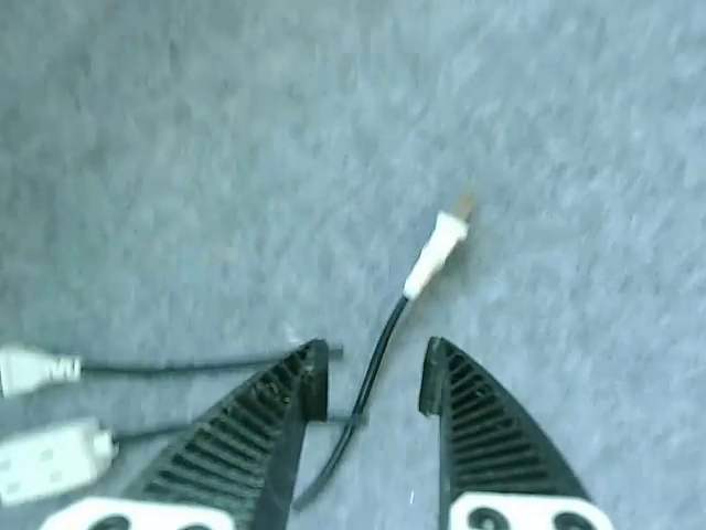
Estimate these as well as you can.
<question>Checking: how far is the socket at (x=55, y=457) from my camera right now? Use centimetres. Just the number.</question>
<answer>23.7</answer>
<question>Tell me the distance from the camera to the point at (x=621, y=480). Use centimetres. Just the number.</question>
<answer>24.3</answer>
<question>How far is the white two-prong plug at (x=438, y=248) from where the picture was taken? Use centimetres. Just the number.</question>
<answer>22.4</answer>
